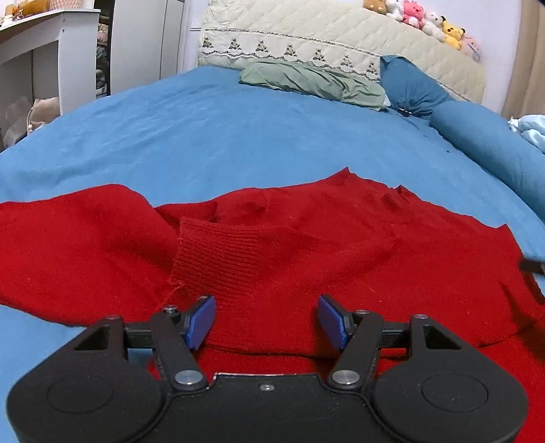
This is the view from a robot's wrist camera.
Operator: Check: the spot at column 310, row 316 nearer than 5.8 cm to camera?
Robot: no
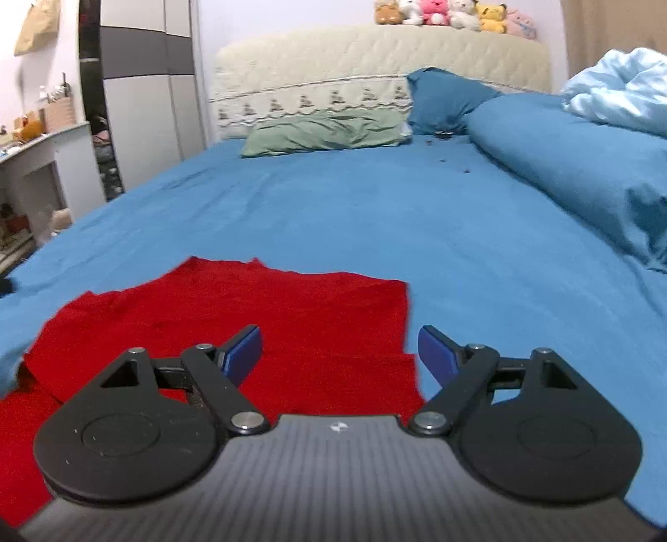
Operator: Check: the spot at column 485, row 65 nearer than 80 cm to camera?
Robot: no
